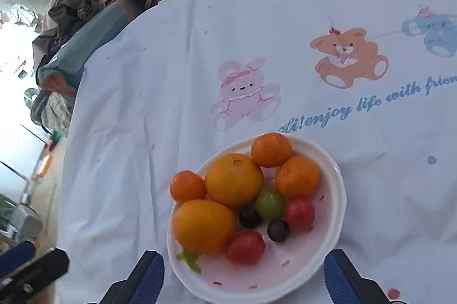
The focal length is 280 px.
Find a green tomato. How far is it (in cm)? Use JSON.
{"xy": [271, 203], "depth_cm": 27.2}
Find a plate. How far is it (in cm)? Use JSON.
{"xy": [226, 284], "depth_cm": 25.7}
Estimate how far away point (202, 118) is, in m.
0.415
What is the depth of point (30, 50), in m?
2.021
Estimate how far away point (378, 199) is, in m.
0.235
